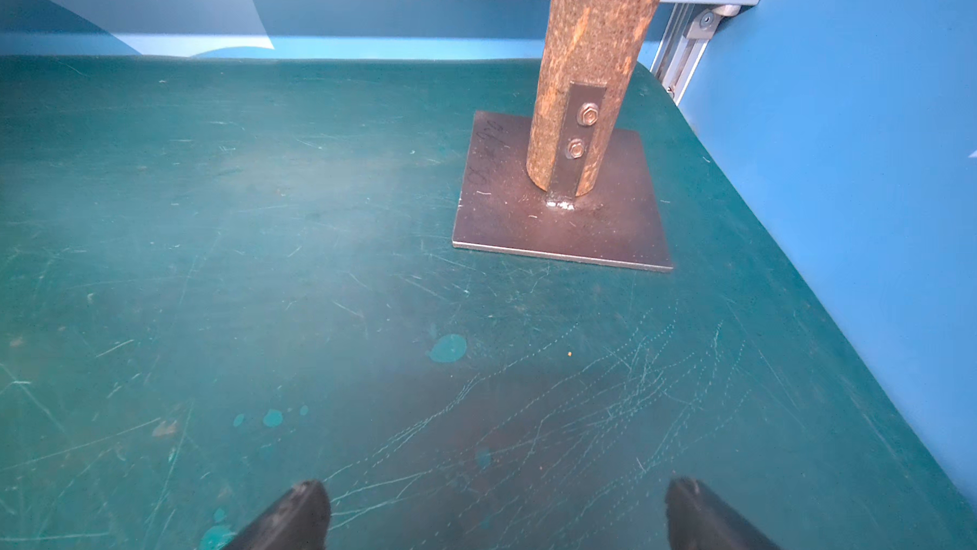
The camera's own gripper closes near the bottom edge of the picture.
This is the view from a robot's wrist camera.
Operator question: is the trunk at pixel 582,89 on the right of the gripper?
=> Yes
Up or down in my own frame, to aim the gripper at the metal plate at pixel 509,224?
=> Up
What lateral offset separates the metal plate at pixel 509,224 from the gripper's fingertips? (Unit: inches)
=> Right by 0.5 in
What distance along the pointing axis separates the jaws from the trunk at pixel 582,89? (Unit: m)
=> Approx. 0.161 m
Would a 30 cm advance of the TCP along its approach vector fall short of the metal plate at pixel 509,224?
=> No
